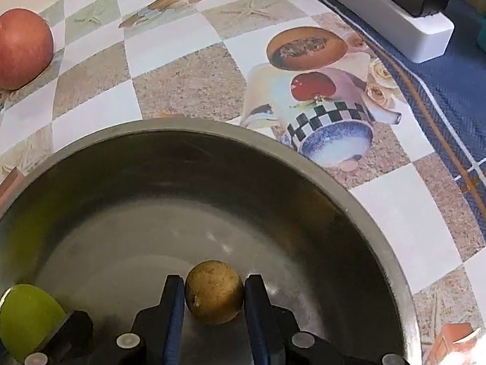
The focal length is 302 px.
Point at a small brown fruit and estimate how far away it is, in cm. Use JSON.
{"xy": [215, 298], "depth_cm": 11.4}
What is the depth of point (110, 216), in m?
0.161
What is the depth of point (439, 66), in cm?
15.3
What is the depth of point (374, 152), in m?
0.144
